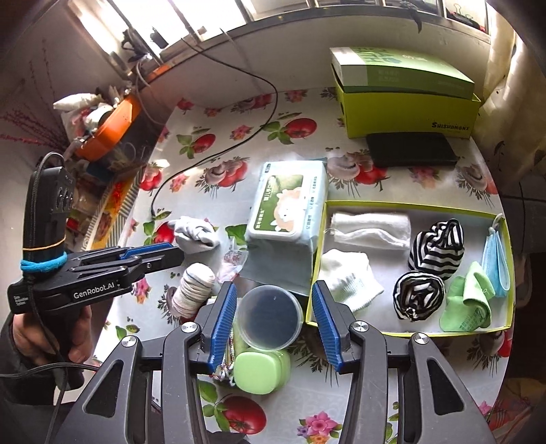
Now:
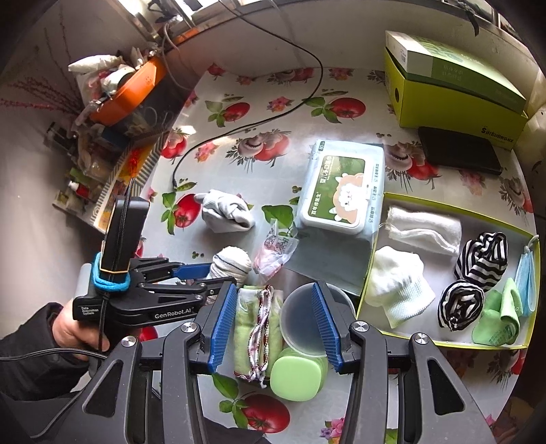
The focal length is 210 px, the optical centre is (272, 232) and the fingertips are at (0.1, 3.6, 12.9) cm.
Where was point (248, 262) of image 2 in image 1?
[210, 275]
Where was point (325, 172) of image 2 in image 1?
[268, 190]
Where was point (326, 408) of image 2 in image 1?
[298, 406]
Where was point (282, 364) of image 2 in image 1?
[242, 359]
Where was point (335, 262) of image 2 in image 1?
[282, 267]
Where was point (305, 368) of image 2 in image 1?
[262, 362]
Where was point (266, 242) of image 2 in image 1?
[225, 257]
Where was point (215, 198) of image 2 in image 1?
[184, 223]
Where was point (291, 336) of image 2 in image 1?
[248, 335]
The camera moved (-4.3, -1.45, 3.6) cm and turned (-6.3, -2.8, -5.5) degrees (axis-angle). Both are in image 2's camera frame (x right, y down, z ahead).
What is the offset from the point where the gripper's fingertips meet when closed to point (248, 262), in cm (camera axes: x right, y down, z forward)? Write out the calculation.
In image 1: (210, 275)
Lens distortion: too large to triangulate
Depth ≈ 25.0 cm
Right of the camera = (x − centre x) × depth ÷ focal length = (248 − 272) × 25.0 ÷ 210 = -2.9 cm
Down from the camera = (y − centre y) × depth ÷ focal length = (262 − 232) × 25.0 ÷ 210 = 3.6 cm
From the fingertips = (right, down, depth) − fingertips = (-2.9, 3.6, 25.0) − (0.1, 3.6, 12.9) = (-3.0, 0.0, 12.1) cm
Would closing now pinch that exact spot? no
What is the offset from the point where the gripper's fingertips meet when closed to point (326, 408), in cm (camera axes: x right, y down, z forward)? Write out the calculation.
In image 1: (298, 406)
Lens distortion: too large to triangulate
Depth ≈ 18.1 cm
Right of the camera ≈ 6.5 cm
Down from the camera ≈ 21.2 cm
From the fingertips = (right, down, depth) − fingertips = (6.5, 21.2, 18.1) − (0.1, 3.6, 12.9) = (6.4, 17.6, 5.2) cm
Would closing now pinch that exact spot? no
